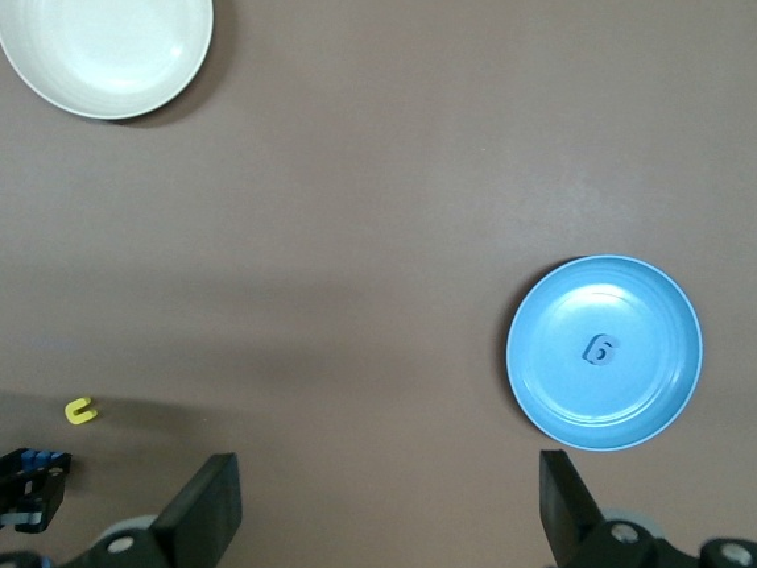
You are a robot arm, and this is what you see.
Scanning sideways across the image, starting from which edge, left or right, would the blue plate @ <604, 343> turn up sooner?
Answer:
right
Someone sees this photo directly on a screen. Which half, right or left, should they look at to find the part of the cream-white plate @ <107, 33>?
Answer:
left
